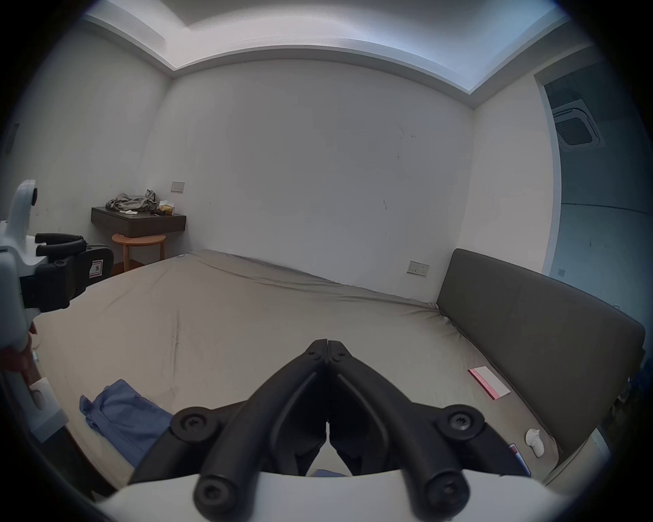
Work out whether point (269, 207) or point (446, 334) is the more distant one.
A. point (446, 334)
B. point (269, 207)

B

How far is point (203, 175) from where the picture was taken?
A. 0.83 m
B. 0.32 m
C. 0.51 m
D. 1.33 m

D

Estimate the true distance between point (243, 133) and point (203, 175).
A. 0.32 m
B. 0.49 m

B

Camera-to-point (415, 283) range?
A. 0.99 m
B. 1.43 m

B

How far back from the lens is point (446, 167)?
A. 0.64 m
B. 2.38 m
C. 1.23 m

C

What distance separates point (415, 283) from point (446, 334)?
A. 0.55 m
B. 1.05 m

A

